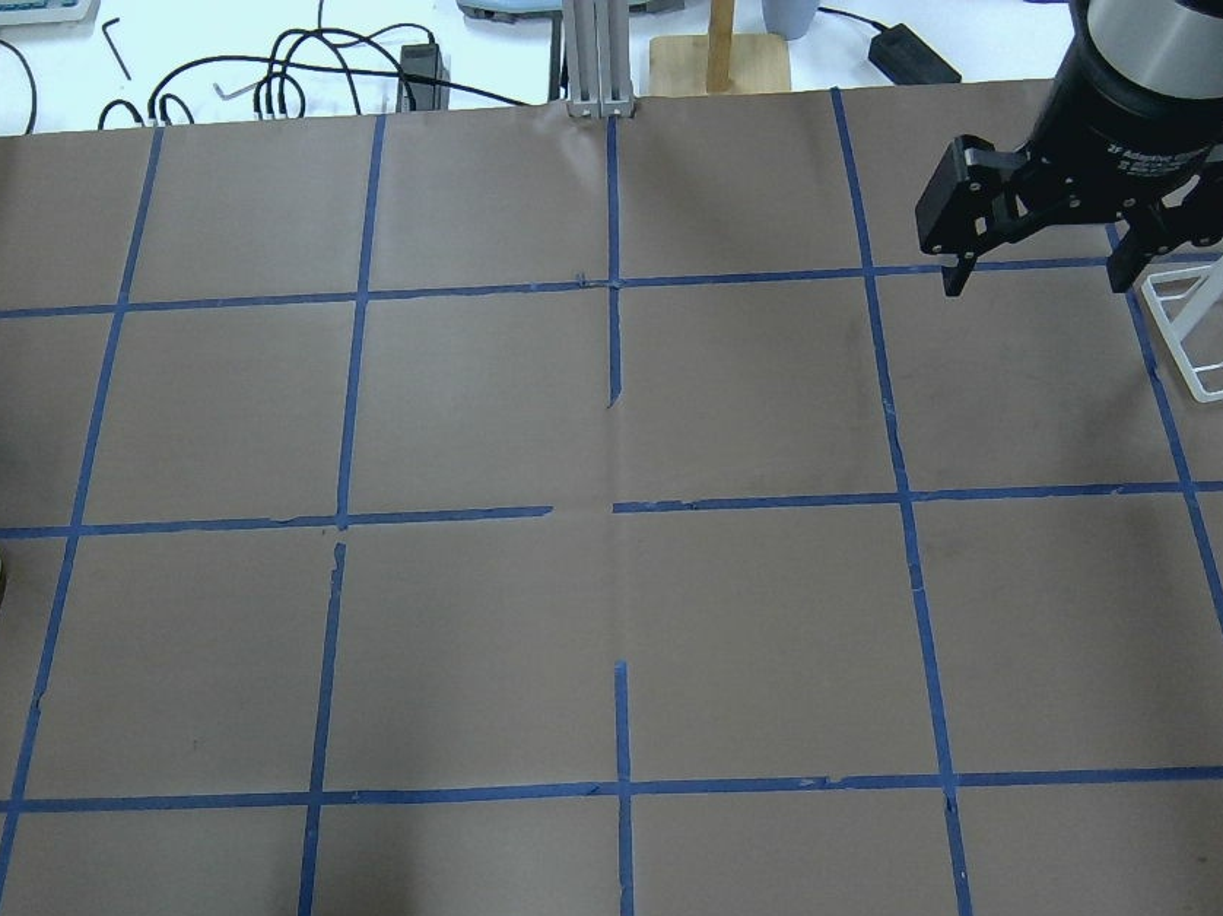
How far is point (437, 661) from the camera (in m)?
0.837
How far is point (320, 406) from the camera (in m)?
0.943
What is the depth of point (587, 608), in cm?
84.7
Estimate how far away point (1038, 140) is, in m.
0.464
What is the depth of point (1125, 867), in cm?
74.3
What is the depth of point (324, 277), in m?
1.004
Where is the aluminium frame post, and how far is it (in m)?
(597, 32), 0.972 m
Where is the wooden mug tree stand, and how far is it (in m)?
(724, 60), 1.149 m
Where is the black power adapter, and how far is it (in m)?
(896, 51), 1.162 m
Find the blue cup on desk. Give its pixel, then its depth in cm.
(790, 19), 117.7 cm
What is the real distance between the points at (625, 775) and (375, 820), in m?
0.196
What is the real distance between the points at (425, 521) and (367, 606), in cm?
8.9
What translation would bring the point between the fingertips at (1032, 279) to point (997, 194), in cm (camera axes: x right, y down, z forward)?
-4.2, -2.9, -5.7
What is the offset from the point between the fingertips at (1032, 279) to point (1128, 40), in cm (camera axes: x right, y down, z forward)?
-4.2, -4.8, -18.3
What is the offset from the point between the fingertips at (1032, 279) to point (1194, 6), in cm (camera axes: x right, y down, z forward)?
-3.2, -4.7, -20.9
